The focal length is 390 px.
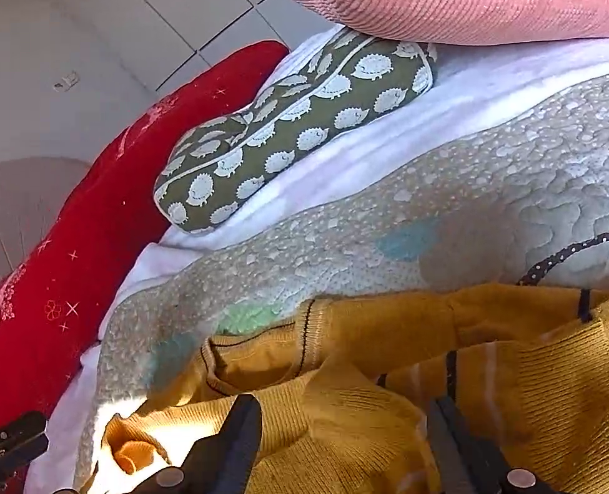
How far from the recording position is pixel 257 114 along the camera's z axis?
1.648ft

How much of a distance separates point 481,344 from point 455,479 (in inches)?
3.93

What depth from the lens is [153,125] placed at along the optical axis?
79.3 centimetres

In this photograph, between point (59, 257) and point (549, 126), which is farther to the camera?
point (59, 257)

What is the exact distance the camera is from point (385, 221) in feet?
1.00

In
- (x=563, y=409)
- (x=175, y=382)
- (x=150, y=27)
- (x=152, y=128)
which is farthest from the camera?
(x=150, y=27)

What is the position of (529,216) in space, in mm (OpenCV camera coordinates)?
(140, -23, 211)

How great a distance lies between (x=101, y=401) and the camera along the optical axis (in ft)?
1.43

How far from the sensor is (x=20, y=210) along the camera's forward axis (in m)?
1.32

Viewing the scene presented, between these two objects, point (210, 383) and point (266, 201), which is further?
point (266, 201)

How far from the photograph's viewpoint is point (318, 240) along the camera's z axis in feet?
1.13

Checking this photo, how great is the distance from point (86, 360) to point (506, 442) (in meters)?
0.67

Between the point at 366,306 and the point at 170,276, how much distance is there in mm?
345

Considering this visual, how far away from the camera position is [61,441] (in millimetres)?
481

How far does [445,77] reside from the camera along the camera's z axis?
42.0cm

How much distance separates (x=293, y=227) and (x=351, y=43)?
235mm

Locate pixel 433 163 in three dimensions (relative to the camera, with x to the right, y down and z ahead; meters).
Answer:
(0.109, -0.075, 0.314)

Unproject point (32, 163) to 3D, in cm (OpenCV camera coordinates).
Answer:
(-125.5, -43.2, 141.5)

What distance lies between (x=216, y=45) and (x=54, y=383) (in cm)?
187.7

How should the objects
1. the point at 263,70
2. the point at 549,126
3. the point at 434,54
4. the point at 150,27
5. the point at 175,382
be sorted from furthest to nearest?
the point at 150,27 → the point at 263,70 → the point at 434,54 → the point at 175,382 → the point at 549,126

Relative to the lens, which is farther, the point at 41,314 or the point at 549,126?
the point at 41,314

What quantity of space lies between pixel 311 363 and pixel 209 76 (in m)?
0.93

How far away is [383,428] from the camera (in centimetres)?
16.0
